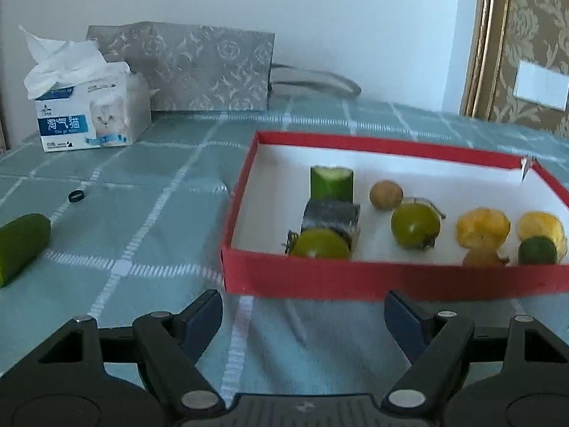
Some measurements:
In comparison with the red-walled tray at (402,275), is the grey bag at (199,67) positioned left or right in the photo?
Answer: left
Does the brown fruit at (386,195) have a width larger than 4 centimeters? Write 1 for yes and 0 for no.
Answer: 0
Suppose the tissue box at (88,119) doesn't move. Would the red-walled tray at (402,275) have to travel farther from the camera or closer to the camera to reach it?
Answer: farther
